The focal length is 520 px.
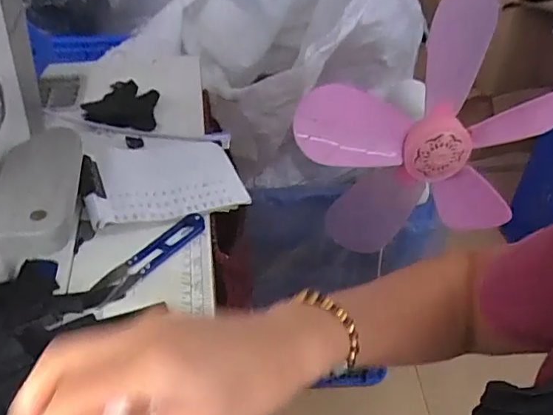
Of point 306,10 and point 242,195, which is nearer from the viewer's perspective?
point 242,195

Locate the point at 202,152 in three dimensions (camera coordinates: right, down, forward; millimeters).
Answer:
(-77, -56, 547)

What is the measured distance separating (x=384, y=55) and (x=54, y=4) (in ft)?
3.50

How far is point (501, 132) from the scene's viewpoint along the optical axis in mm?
530

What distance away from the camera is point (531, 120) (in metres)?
0.53

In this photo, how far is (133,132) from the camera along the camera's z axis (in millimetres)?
577

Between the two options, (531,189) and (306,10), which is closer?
(306,10)

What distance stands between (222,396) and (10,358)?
0.574ft

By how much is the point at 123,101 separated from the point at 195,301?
0.30 meters

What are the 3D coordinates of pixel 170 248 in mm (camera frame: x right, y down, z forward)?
(-91, 35, 446)

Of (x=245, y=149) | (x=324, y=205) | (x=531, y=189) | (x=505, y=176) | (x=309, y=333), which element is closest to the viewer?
(x=309, y=333)

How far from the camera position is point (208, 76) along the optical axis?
0.78 meters

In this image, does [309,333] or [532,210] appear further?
[532,210]

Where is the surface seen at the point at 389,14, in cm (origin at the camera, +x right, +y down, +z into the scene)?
(12.4, -20.9, 58.6)

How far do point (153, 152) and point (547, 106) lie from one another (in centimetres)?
39.4

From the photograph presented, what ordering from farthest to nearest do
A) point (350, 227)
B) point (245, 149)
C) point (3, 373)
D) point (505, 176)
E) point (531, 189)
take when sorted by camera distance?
point (505, 176)
point (531, 189)
point (245, 149)
point (350, 227)
point (3, 373)

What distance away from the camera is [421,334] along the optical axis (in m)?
0.34

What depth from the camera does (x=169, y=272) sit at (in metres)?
0.43

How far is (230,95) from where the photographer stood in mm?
667

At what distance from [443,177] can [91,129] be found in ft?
1.26

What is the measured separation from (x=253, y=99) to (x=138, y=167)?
168 millimetres

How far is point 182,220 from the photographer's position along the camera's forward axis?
46.7 cm

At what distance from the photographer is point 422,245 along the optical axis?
2.772 ft
